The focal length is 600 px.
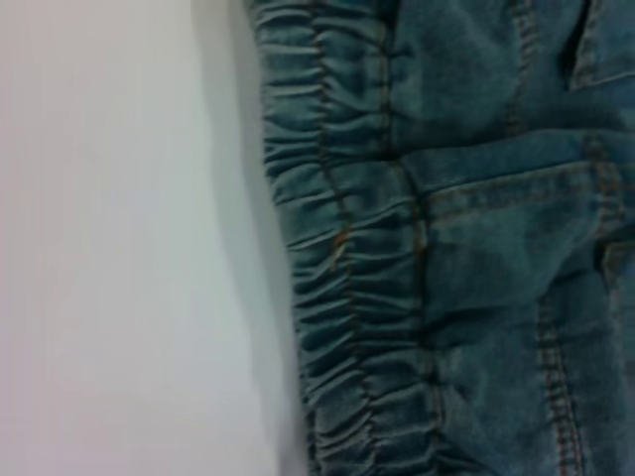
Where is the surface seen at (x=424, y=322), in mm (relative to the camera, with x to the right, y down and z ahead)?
(37, 27, 198)

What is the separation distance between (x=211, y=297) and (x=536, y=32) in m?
0.147

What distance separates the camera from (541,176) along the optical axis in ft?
0.664

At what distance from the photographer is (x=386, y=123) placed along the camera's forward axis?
0.633 feet

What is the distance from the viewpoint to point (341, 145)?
0.621 feet

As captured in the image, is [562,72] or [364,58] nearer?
[364,58]

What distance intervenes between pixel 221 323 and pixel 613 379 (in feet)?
0.485

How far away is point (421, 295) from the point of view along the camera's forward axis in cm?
19.5

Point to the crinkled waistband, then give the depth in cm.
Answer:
(348, 268), 18.8 cm

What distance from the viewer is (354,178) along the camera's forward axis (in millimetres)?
188

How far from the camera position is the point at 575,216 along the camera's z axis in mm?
203

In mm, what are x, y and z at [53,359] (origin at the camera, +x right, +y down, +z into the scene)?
(-69, 32, 164)

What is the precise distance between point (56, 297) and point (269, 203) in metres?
0.068

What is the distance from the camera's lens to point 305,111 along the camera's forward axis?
0.605ft

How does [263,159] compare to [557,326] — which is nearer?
[263,159]

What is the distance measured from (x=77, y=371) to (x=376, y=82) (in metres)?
0.122

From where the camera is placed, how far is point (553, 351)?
8.60 inches
